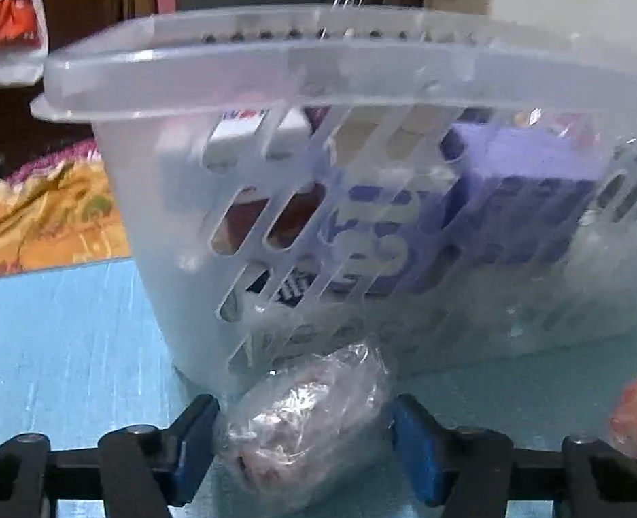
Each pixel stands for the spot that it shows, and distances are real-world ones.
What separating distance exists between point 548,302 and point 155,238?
6.08 inches

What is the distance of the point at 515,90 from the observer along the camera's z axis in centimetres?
12.5

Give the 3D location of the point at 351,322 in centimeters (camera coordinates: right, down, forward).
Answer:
(1.2, 2.2, 17.7)

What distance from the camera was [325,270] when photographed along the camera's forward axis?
6.38 inches

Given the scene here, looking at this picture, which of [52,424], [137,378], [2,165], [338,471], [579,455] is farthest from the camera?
[2,165]

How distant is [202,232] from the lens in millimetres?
147

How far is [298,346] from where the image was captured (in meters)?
0.178

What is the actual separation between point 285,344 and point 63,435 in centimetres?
9.3

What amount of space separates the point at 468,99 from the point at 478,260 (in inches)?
2.63

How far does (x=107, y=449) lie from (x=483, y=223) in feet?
0.429

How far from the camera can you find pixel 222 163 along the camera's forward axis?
0.134 meters

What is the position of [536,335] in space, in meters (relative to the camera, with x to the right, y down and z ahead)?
(0.095, 0.032, 0.205)

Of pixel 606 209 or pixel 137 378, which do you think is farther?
pixel 137 378

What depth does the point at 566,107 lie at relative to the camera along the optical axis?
130 millimetres

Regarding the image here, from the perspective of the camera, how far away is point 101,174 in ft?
3.346

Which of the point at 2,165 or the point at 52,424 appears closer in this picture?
the point at 52,424

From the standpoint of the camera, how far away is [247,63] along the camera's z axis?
11.2cm

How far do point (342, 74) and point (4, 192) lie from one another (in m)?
1.120

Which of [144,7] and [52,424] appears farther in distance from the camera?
[144,7]

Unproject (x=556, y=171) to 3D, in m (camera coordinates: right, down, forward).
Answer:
(0.080, -0.030, 0.156)

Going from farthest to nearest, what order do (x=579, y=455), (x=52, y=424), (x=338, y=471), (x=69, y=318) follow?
(x=69, y=318), (x=52, y=424), (x=338, y=471), (x=579, y=455)

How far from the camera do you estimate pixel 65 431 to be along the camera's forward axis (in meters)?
0.168

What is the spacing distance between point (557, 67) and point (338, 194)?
0.242ft
